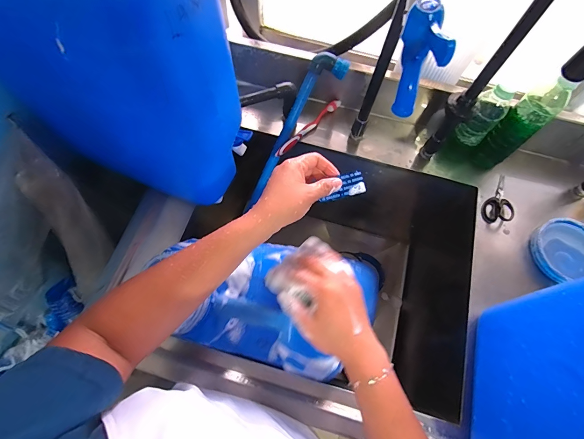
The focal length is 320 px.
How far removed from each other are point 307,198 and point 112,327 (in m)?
0.247

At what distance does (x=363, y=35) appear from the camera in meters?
0.590

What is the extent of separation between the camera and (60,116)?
0.498 m

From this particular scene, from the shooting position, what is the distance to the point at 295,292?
39.1 centimetres

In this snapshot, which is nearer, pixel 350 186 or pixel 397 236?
pixel 350 186

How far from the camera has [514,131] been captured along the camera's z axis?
1.913 feet

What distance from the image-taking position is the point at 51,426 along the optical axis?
0.221 metres

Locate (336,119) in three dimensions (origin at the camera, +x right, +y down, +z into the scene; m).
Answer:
(0.102, -0.230, 0.744)

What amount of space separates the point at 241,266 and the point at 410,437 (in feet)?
0.990

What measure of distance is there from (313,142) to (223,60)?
1.273 feet

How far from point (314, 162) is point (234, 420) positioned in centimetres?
29.4

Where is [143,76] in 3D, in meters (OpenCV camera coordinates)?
(-0.176, -0.169, 0.383)

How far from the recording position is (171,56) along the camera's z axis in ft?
1.106

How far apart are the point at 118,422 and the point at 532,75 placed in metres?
0.737

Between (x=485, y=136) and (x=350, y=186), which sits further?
(x=485, y=136)

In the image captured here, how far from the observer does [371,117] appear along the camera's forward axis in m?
0.713

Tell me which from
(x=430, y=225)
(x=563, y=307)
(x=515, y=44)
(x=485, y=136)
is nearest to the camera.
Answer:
(x=563, y=307)

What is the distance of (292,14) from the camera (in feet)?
2.446

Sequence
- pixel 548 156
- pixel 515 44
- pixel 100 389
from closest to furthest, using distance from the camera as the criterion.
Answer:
pixel 100 389 → pixel 515 44 → pixel 548 156

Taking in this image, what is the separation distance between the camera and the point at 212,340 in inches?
18.99

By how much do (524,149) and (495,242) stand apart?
232 mm

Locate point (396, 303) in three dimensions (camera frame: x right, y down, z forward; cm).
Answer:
(29.1, 23.2, 89.8)

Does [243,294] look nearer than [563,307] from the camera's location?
No
